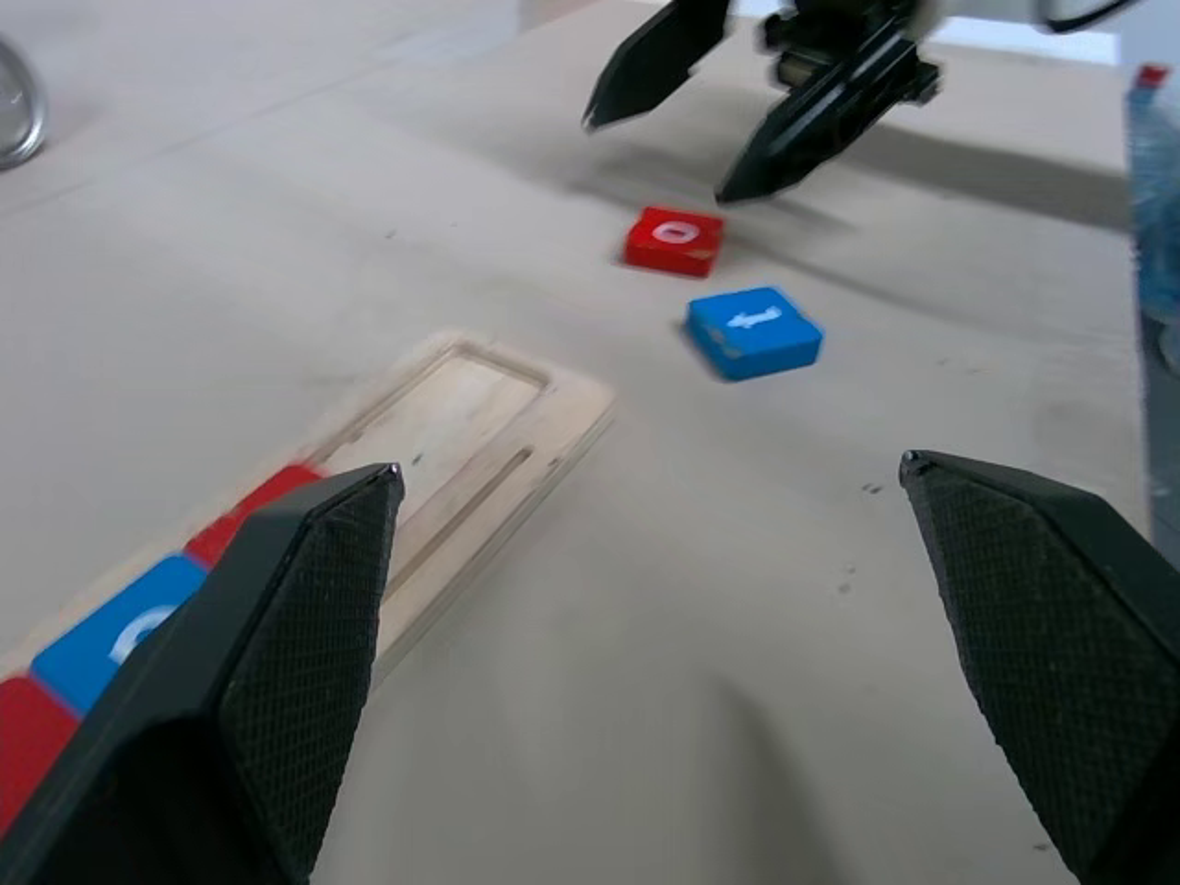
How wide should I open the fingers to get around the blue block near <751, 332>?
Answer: 3.3 centimeters
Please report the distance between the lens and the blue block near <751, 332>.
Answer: 21.0 centimeters
